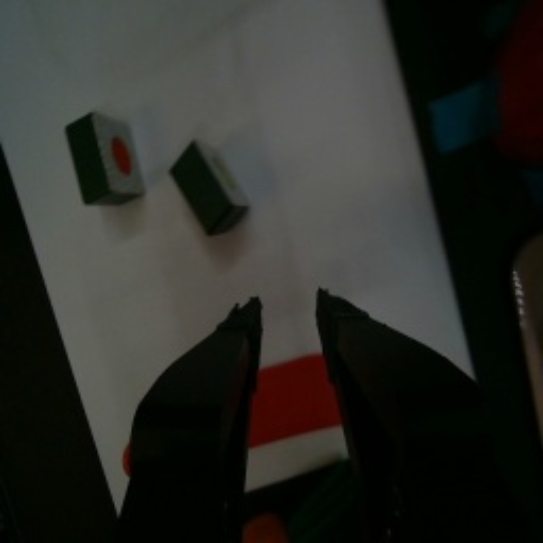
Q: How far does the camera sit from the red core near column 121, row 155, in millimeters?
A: 216 mm
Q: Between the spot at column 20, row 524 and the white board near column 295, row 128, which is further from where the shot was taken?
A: The spot at column 20, row 524
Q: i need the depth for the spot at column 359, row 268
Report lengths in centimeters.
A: 21.1 cm
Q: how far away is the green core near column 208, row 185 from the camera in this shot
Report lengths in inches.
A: 7.6 in
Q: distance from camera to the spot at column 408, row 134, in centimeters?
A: 20.1 cm
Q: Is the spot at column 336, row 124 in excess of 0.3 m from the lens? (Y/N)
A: N
